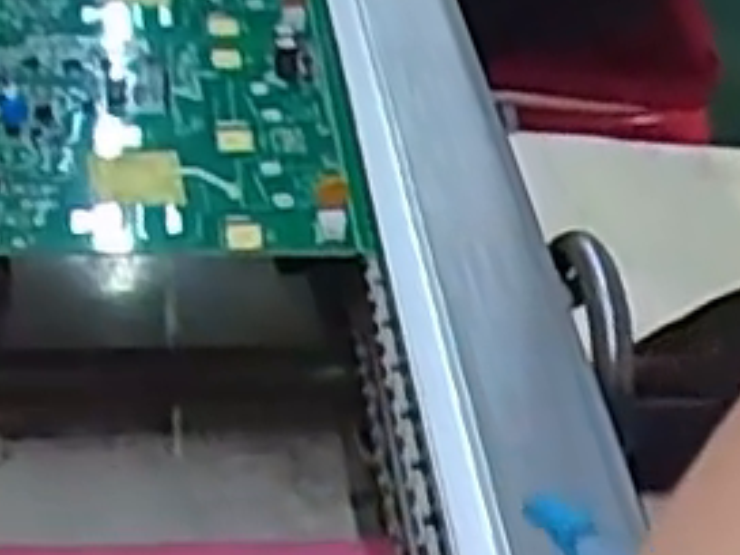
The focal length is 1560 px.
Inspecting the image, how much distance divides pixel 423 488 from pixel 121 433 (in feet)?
0.601

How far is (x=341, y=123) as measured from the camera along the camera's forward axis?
0.521 metres

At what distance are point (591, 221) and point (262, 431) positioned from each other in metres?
0.418

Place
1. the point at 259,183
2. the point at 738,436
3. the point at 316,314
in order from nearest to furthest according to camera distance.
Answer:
the point at 738,436
the point at 259,183
the point at 316,314

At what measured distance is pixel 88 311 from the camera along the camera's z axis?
60.4 cm

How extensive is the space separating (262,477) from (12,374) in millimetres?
92

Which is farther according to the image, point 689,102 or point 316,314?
point 689,102

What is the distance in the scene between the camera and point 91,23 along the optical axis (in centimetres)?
55.8

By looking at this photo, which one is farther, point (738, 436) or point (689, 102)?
point (689, 102)

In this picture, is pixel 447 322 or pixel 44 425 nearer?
pixel 447 322

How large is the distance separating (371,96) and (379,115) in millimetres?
13

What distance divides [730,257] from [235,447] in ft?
1.577

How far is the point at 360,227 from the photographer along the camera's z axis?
1.521 feet

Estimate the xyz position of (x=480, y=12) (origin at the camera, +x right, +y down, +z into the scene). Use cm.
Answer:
(7.3, -17.6, 103.9)

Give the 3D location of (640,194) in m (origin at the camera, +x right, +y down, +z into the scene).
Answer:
(0.159, -0.049, 0.921)

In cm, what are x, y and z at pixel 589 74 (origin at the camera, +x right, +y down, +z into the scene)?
(15.8, -14.6, 113.2)

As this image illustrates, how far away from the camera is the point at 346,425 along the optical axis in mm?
538

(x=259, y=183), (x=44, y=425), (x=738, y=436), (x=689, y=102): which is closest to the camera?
(x=738, y=436)

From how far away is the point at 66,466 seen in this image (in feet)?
1.735

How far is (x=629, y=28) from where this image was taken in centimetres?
112.6

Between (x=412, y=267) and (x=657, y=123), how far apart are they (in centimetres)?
76.9

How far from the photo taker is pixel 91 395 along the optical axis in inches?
20.33

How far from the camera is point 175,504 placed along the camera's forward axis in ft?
1.718
